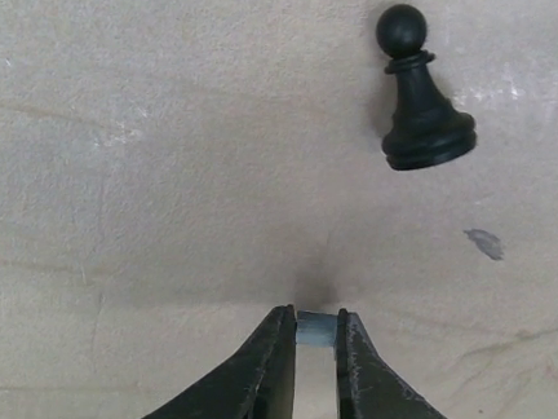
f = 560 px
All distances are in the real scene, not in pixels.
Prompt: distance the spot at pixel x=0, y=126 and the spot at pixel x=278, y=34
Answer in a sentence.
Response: The distance is about 7 centimetres.

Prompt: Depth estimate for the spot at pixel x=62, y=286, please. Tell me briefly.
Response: Roughly 16 centimetres.

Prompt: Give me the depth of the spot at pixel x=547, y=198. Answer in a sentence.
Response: That's 14 centimetres.

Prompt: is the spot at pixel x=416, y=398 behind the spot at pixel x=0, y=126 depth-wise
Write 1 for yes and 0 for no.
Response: 0

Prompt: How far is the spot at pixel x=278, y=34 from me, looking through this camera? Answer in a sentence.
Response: That's 12 centimetres.

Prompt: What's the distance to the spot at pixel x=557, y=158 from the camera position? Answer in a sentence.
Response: I'd estimate 13 centimetres.

